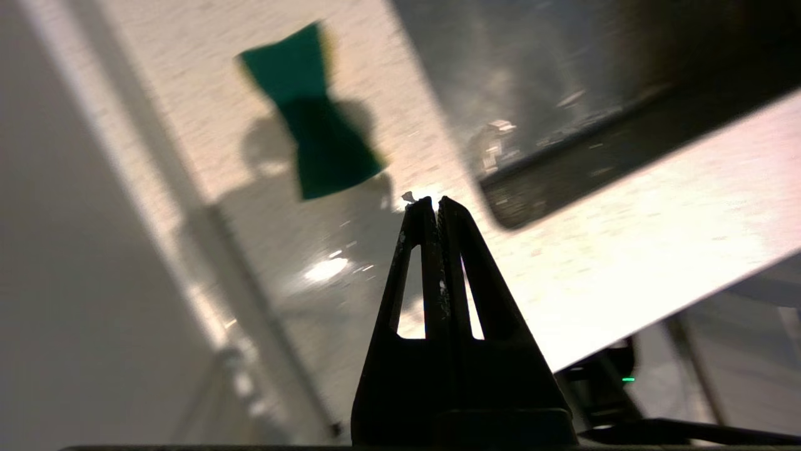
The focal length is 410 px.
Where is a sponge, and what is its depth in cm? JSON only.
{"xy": [313, 119], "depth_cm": 25.1}
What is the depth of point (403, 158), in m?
0.256
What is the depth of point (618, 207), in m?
0.264
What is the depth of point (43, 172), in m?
0.157
